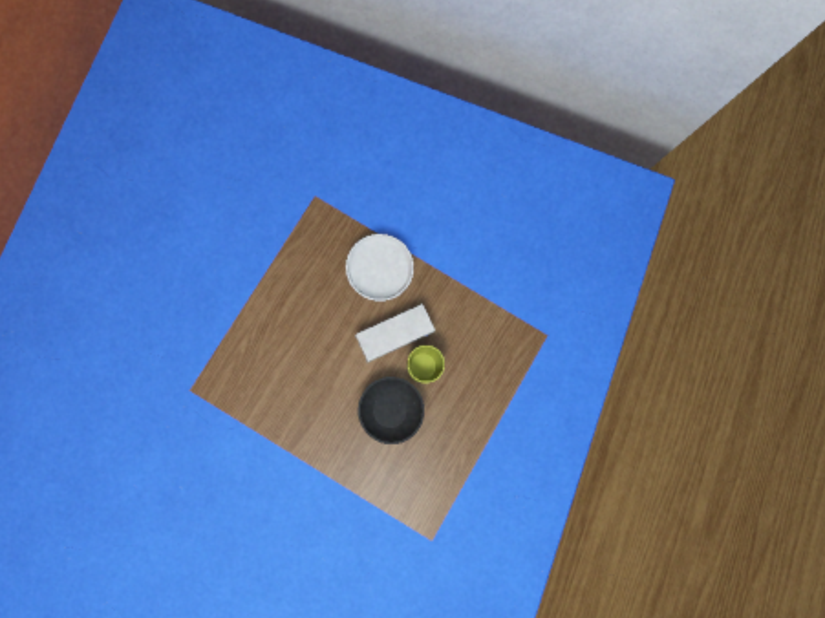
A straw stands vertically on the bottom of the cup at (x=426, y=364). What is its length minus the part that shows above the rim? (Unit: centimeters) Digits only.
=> 4
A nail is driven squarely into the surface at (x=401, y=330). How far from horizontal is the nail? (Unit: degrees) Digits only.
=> 90
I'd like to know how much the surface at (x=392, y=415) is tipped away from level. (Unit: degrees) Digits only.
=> 1
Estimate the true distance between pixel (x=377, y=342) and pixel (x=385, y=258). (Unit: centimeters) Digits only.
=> 11
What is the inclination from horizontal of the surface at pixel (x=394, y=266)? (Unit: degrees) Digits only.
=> 0
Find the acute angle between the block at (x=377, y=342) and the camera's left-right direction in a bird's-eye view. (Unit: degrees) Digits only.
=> 25
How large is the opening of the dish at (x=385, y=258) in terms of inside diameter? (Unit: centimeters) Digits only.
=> 8
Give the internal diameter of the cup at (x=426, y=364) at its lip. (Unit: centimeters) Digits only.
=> 4
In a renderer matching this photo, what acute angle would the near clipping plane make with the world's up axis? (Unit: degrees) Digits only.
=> 81
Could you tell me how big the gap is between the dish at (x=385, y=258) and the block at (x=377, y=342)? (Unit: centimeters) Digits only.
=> 2
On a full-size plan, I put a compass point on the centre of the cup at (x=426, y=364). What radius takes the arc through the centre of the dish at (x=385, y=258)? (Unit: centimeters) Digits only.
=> 14
